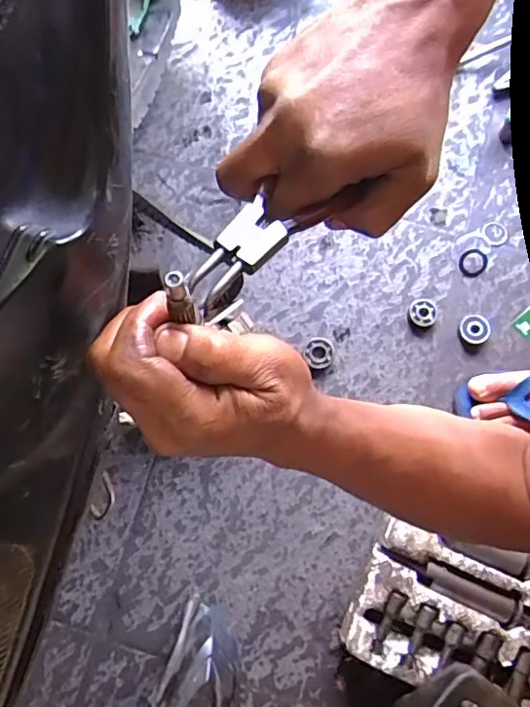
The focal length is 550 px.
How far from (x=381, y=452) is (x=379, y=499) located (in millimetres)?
46

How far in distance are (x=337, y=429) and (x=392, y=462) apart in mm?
47

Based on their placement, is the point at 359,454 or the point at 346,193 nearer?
the point at 346,193

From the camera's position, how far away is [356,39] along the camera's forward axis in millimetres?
258

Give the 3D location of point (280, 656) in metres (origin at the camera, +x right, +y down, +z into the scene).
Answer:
(0.017, 0.339, 0.611)

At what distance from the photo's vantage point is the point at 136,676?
604 mm

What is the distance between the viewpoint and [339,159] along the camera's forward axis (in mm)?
255

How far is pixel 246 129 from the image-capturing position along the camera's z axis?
0.772m

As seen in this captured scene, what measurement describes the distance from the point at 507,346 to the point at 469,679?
0.376 meters

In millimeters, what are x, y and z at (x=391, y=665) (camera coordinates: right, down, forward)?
(129, 321, 563)

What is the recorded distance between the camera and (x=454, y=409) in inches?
26.42

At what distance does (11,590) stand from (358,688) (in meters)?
0.431

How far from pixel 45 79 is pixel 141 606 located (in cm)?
56.8

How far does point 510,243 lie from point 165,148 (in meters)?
0.478

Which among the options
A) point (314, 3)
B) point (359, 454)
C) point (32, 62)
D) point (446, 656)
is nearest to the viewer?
point (32, 62)

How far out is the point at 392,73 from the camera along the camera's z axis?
25.4 cm

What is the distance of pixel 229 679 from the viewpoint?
0.539m

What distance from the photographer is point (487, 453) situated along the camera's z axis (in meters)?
0.378

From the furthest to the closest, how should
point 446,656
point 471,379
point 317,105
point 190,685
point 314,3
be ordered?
point 314,3, point 471,379, point 446,656, point 190,685, point 317,105

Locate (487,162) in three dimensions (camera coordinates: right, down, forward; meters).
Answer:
(0.299, -0.257, 0.751)

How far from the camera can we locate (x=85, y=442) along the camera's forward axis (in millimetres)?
326

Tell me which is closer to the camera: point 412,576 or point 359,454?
point 359,454

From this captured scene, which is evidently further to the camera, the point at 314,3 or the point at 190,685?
the point at 314,3
